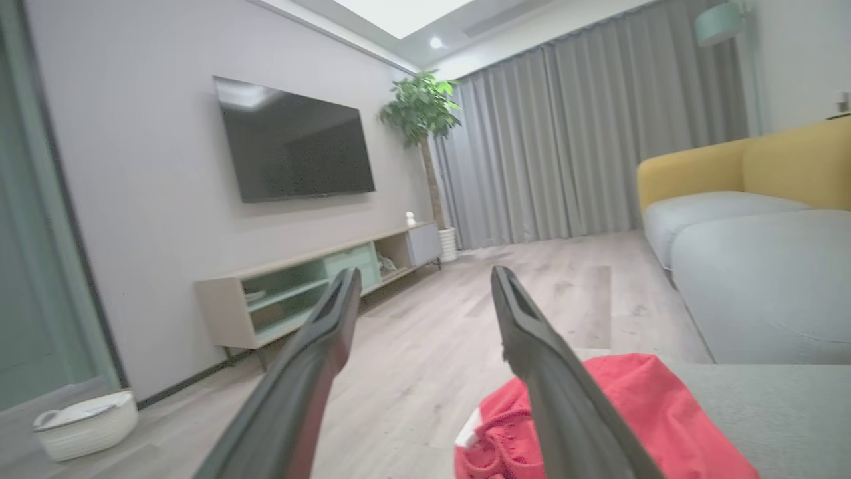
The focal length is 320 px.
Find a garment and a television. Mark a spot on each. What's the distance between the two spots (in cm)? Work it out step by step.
Garment: pixel (693, 453), depth ≈ 21.9 cm
Television: pixel (296, 144), depth ≈ 225.2 cm
Gap across the image ≈ 142.1 cm
Depth gap = 225.2 - 21.9 = 203.3 cm
Total distance = sqrt(gap across the image^2 + depth gap^2) = sqrt(142.1^2 + 203.3^2) = 248.0 cm
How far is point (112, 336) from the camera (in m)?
1.416
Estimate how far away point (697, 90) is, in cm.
288.3
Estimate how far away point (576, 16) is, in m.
3.169
